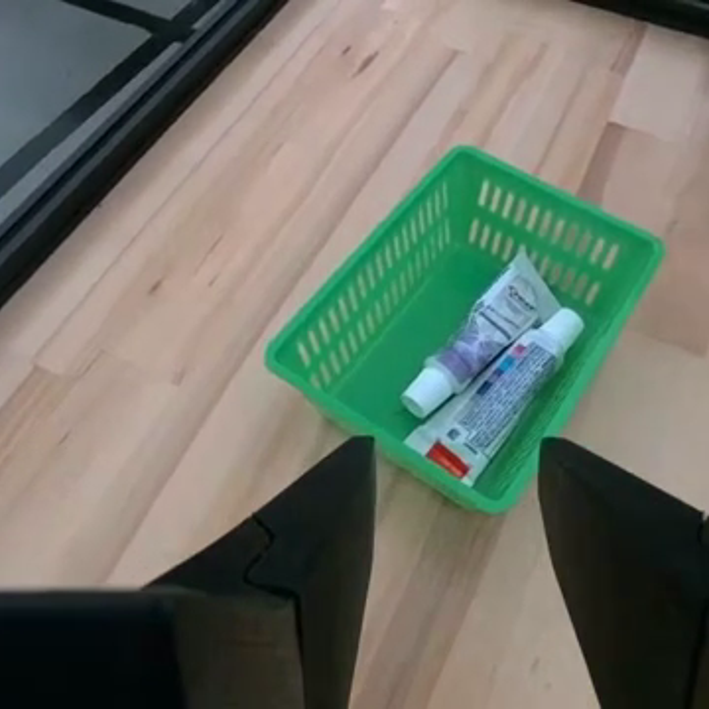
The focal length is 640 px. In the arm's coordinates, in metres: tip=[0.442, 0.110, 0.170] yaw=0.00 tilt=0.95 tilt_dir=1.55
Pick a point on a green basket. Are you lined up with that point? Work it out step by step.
Green basket: at (479, 213)
Going straight down, the gripper lands at: (418, 654)
Gap right in the picture ≈ 0.032 m
Gap up in the picture ≈ 0.197 m
Picture right, in the arm's axes = (cos(yaw), sin(yaw)) = (cos(0.00), sin(0.00)) = (1.000, 0.000)
Picture up, in the arm's axes = (-sin(yaw), cos(yaw)) = (0.000, 1.000)
Move = gap right · picture right + gap up · picture up = 0.032 · (1.000, 0.000) + 0.197 · (0.000, 1.000) = (0.032, 0.197) m
New position = tip + move = (0.442, 0.110) + (0.032, 0.197) = (0.474, 0.307) m
Distance to move = √(0.032² + 0.197²) = 0.200 m
Lined up (within 0.02 m)? 0.200 ≥ 0.02, so no
